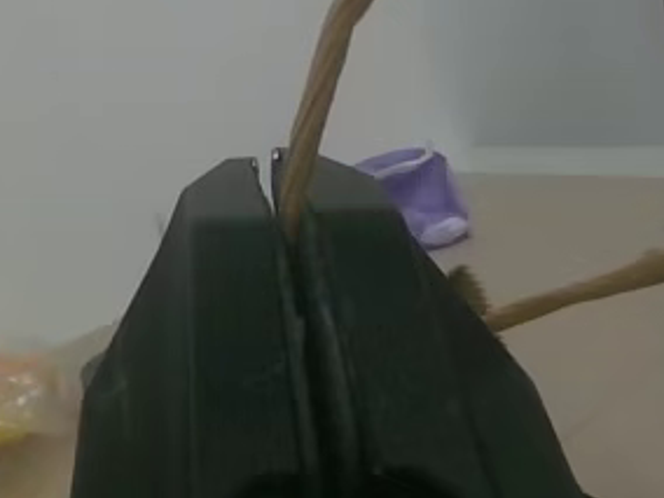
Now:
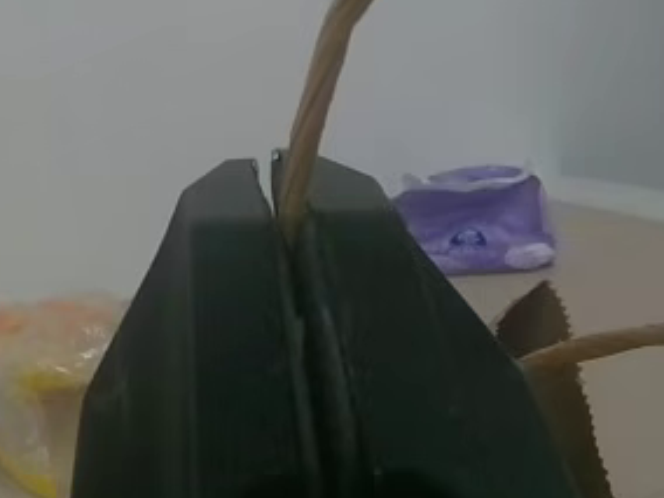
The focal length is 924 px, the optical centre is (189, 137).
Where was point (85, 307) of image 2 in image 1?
[15, 359]
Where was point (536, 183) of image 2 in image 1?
[442, 160]
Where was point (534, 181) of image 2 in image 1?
[439, 159]
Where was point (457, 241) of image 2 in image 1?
hidden
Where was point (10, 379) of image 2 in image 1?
out of view
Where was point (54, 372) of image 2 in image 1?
out of view
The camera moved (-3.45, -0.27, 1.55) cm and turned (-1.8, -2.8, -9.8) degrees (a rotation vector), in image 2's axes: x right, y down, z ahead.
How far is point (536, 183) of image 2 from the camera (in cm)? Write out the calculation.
Same point in image 1: (442, 160)
Lens distortion: small
With the camera's turn undone = (442, 160) rotated by (1.8, 2.8, 9.8) degrees = (485, 178)
Parallax in x = 485 - 536 = -51 px
Pixels from centre = 485 - 189 = 296 px
Depth = (focal length × move right - pixels from centre × move ahead) / parallax = (924 × (-3.45) - 296 × 1.55) / (-51) = (-3187.8 - 458.8) / (-51) = -3646.6 / (-51) = 71.5 cm
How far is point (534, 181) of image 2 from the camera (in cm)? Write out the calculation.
Same point in image 1: (439, 159)
Lens distortion: small
With the camera's turn undone = (439, 159) rotated by (1.8, 2.8, 9.8) degrees = (483, 177)
Parallax in x = 483 - 534 = -51 px
Pixels from centre = 483 - 189 = 294 px
Depth = (focal length × move right - pixels from centre × move ahead) / parallax = (924 × (-3.45) - 294 × 1.55) / (-51) = (-3187.8 - 455.7) / (-51) = -3643.5 / (-51) = 71.4 cm
